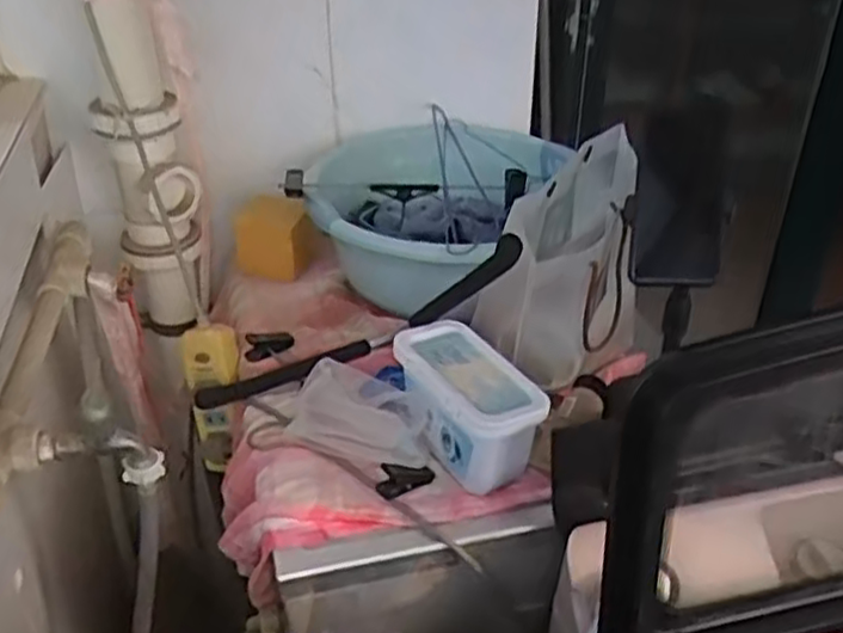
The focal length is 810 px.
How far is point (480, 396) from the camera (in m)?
0.730
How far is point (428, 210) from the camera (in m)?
0.997
